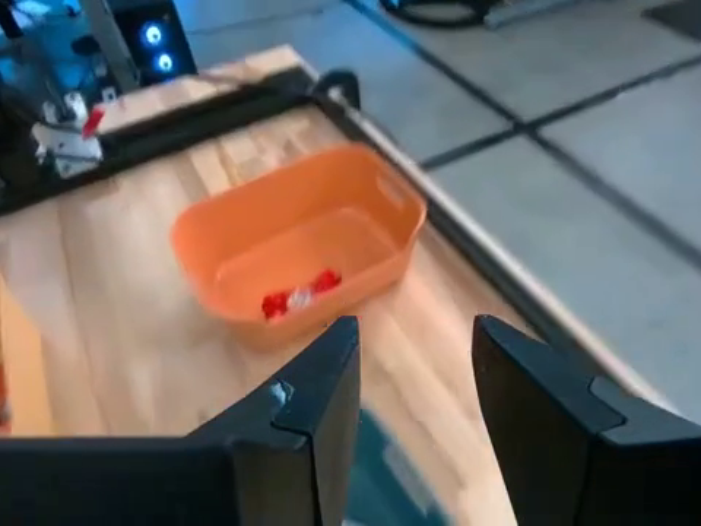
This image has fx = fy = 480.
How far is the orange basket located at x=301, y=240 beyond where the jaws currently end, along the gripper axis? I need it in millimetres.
Still 375 mm.

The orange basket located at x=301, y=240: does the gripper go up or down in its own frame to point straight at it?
Go down.

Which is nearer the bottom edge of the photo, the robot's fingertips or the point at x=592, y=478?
The point at x=592, y=478 is nearer the bottom of the photo than the robot's fingertips.

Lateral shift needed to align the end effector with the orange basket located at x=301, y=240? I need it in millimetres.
Roughly 97 mm left.

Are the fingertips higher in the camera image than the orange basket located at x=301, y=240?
No.

